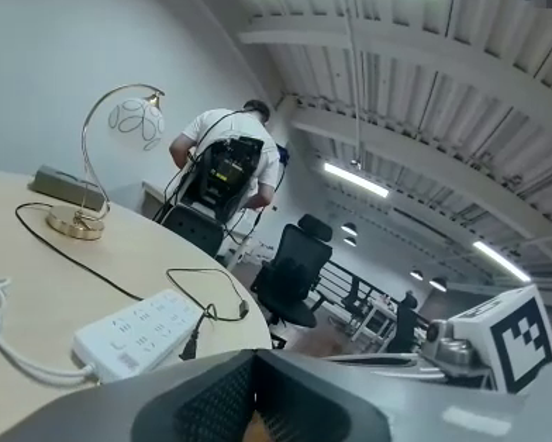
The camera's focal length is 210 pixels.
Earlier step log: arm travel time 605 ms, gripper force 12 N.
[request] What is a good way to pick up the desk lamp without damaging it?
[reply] Grip its base, not the shade.
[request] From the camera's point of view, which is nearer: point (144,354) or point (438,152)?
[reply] point (144,354)
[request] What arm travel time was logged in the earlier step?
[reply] 605 ms
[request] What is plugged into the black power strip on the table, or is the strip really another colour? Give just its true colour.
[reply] White
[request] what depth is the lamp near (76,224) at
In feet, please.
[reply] 1.2
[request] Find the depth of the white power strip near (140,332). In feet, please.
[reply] 0.7
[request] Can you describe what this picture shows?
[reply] A tilted view of a workspace shows a table with a gold lamp and a power strip, a person in a white shirt wearing black gear on their back, and office chairs under a ribbed ceiling.
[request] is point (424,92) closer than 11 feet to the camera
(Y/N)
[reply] Y
